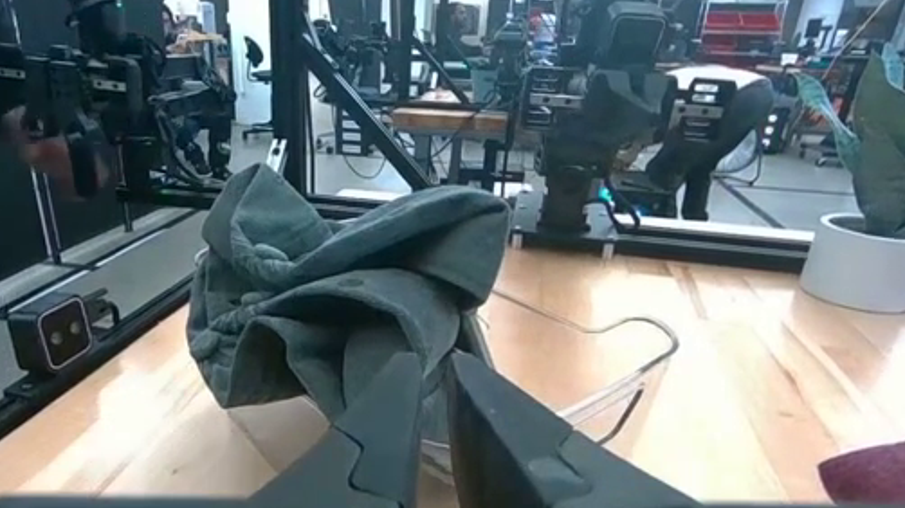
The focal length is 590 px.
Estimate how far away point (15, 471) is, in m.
0.342
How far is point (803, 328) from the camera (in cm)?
57.2
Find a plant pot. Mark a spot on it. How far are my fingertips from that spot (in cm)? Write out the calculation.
Where the fingertips would meet: at (429, 395), depth ≈ 10.9 cm
Plant pot: at (866, 271), depth ≈ 59.6 cm
Ahead = object depth - fingertip depth = 59.6 - 10.9 = 48.7 cm
Right of the fingertips ≈ 49.8 cm
Down from the fingertips ≈ -4.4 cm
Distance = sqrt(ahead^2 + right^2 + down^2) = sqrt(48.7^2 + 49.8^2 + (-4.4)^2) = 69.8 cm
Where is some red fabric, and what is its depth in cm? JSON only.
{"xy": [898, 472], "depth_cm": 35.1}
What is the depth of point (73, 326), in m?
0.439
